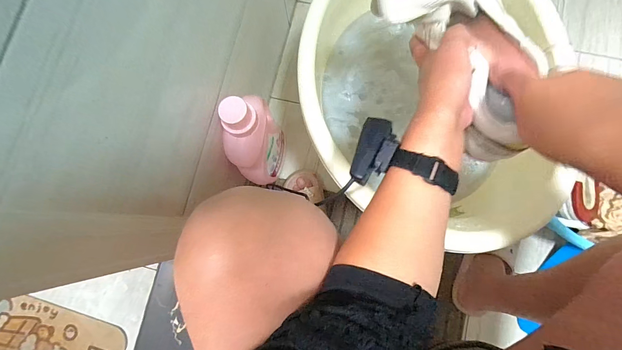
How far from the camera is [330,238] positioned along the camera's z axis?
11.92 inches

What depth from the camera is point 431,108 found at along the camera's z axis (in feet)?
0.957

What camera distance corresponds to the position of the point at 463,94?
0.287m

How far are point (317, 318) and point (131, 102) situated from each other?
0.288 m

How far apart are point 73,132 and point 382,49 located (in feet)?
1.708

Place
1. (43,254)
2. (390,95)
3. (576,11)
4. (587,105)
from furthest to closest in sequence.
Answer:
(576,11)
(390,95)
(43,254)
(587,105)

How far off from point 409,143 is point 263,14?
51.8cm

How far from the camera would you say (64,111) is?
0.242m

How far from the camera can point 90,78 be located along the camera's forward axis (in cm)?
26.4

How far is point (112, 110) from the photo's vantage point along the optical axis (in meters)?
0.291

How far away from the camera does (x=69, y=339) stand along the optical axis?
2.199ft

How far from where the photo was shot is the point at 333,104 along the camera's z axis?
56.2 centimetres

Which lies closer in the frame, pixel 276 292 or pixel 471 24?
pixel 276 292

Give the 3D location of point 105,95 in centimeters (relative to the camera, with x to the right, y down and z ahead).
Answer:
(-19.6, -7.5, 28.0)

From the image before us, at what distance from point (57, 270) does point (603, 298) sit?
0.571 meters

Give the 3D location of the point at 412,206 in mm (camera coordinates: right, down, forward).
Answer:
(94, 29, 270)

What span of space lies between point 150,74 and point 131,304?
0.588 metres

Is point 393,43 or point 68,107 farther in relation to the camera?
point 393,43

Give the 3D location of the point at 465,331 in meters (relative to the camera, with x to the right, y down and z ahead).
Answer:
(0.352, 0.357, 0.669)

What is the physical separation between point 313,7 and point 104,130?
35.6cm

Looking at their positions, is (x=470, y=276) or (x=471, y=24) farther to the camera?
(x=470, y=276)

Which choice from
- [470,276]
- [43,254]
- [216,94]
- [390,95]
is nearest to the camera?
[43,254]

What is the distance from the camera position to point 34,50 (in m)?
0.218
